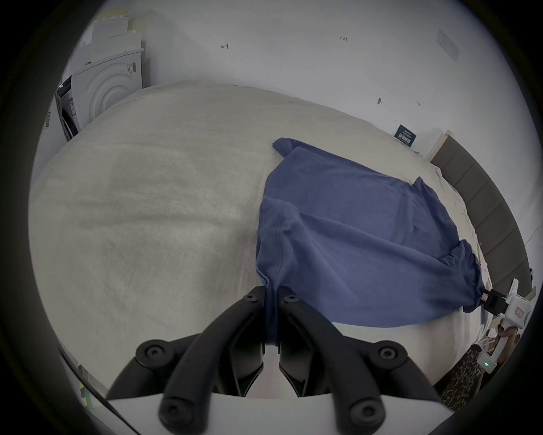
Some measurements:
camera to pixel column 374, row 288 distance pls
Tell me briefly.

In this image, the depth of pixel column 374, row 288 is roughly 17.1 centimeters.

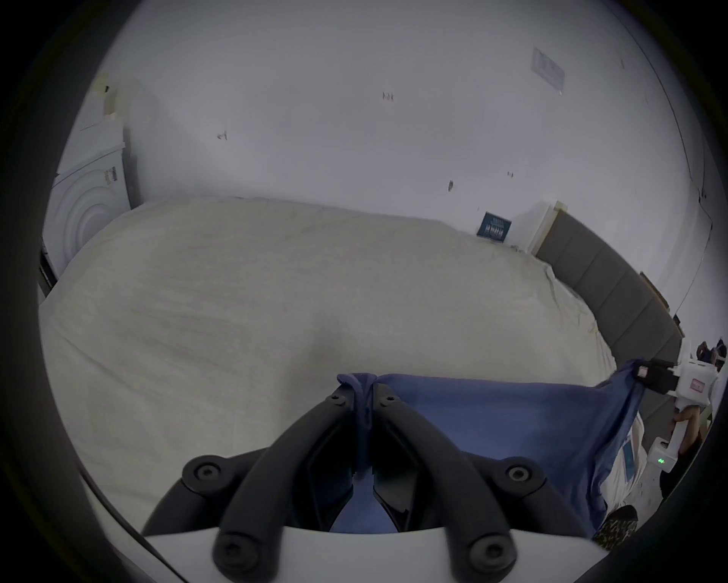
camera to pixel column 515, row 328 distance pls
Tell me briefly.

In this image, the depth of pixel column 515, row 328 is roughly 43.5 centimeters.

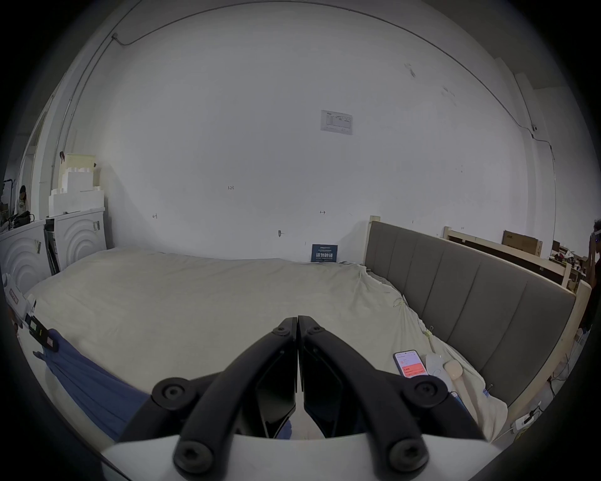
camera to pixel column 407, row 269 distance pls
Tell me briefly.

In this image, the depth of pixel column 407, row 269 is roughly 66.1 centimeters.

